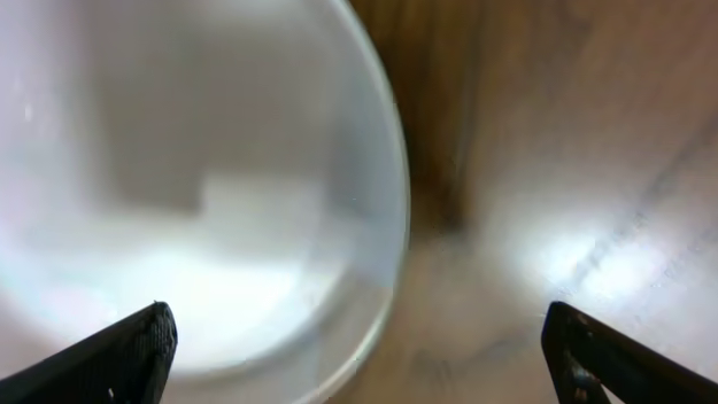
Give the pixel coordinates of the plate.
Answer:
[195, 165]

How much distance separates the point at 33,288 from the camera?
0.153m

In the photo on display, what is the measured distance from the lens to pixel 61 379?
0.198 ft

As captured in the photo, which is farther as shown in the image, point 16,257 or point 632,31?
point 16,257

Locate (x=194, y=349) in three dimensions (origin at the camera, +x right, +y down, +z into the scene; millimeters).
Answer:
(-68, 61, 153)

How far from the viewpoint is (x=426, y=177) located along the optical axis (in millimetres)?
123

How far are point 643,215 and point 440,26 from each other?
86 mm

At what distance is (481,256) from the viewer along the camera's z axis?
12.8 cm

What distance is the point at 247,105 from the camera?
0.402ft

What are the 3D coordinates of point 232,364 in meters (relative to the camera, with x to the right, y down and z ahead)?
(-0.052, 0.067, 0.153)

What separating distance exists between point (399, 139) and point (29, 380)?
101 mm

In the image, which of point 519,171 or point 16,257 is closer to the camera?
point 519,171

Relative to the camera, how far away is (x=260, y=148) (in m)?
0.126

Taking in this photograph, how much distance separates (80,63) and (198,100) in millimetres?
43

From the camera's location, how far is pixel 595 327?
0.078 metres

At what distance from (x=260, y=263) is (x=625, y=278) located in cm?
12.5

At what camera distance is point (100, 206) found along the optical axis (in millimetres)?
140
